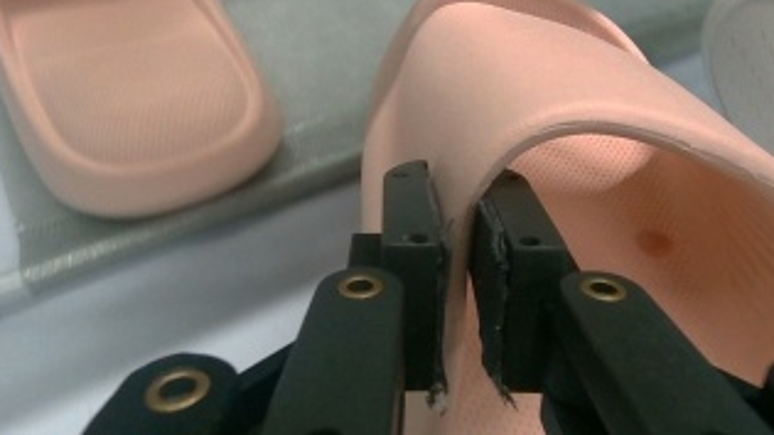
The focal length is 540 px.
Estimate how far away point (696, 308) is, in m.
0.142
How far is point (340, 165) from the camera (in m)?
0.219
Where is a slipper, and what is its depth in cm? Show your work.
Pixel: (138, 101)
Edge pixels: (4, 93), (221, 9)
Size in pixels = sqrt((221 - 4)^2 + (93 - 9)^2) = 233 px
Real size ≈ 8.7 cm
Distance = focal length * real size / size in pixels = 540 * 8.7 / 233 = 20.2 cm
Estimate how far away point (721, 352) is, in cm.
13.2
